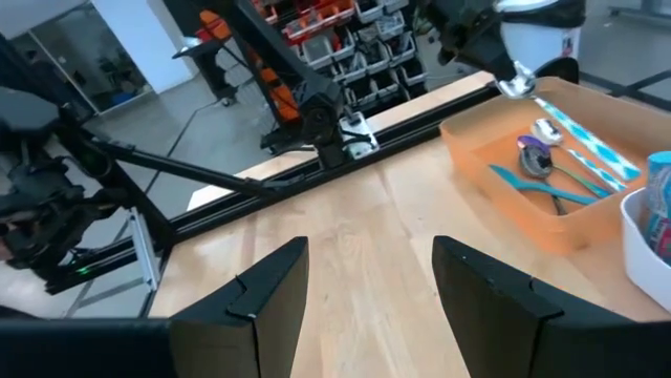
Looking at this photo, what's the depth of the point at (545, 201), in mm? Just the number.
415
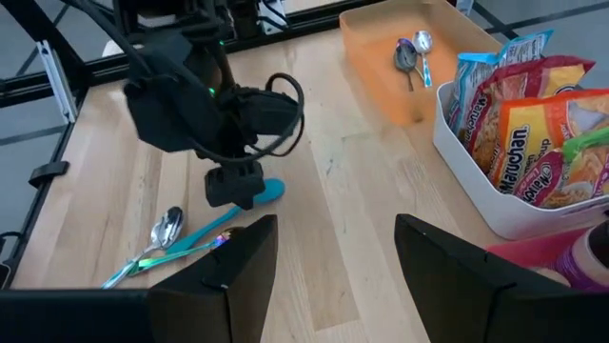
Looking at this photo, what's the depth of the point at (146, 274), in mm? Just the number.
374
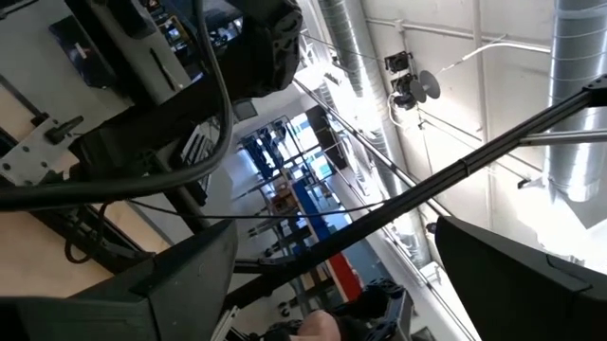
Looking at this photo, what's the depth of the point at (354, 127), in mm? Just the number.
5060
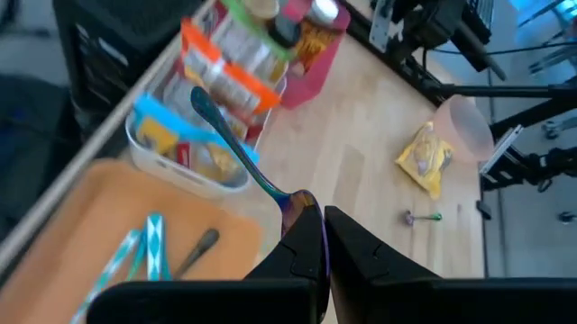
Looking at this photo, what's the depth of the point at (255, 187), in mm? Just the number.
419
